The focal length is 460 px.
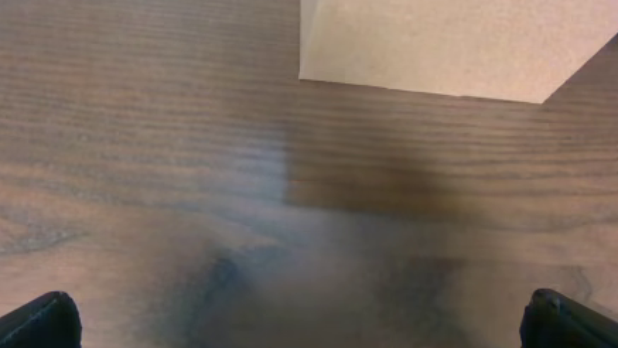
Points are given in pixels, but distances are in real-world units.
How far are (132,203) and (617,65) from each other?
10.96 inches

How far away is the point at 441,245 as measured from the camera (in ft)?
0.663

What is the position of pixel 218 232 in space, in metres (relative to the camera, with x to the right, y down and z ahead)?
(-0.037, 0.024, 0.188)

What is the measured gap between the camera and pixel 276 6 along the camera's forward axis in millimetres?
250

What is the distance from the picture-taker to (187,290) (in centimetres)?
17.6

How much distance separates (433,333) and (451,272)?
0.027 meters

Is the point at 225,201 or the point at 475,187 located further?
the point at 475,187

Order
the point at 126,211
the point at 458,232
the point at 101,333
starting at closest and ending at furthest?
1. the point at 101,333
2. the point at 126,211
3. the point at 458,232

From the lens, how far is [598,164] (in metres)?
0.236

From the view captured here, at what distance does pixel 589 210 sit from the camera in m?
0.223

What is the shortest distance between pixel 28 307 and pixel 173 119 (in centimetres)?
13.5

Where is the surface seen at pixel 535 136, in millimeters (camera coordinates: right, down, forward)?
(116, -19, 237)

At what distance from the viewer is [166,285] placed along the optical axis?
17.6 cm

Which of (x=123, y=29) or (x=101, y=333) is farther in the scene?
(x=123, y=29)

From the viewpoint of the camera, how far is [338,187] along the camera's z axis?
206 mm

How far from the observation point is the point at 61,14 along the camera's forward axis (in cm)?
22.4

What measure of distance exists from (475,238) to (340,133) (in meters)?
0.077

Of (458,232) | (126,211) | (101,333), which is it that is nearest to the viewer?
(101,333)

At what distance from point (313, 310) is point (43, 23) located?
189 mm

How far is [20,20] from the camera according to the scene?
21.8 centimetres

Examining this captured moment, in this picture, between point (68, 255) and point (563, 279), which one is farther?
point (563, 279)

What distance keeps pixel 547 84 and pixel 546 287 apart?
0.102 meters

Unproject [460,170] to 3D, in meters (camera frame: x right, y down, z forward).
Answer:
(0.072, -0.002, 0.221)
